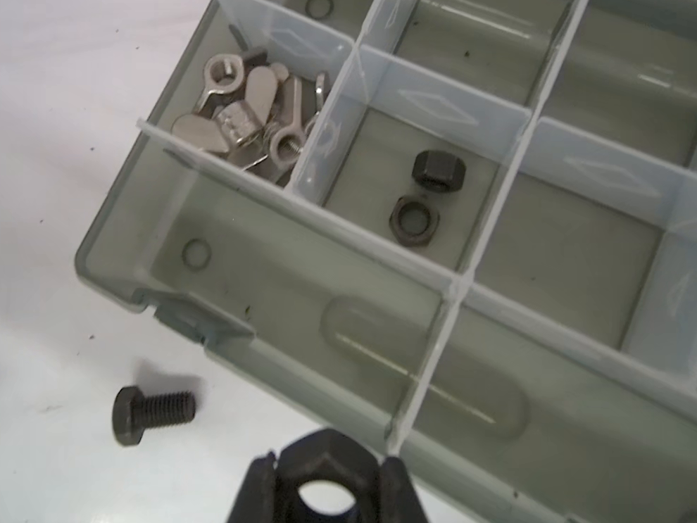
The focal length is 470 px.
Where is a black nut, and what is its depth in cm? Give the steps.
Position in the image: (439, 171)
Opposite edges: (412, 167), (464, 175)
Span in the image = sqrt((464 - 412)**2 + (175 - 167)**2) = 53 px
True span ~ 2.3 cm
Distance = focal length * true span / span in the image = 470 * 2.3 / 53 = 20.4 cm
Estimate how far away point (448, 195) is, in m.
0.23
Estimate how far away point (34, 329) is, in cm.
25.0
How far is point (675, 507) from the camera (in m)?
0.19
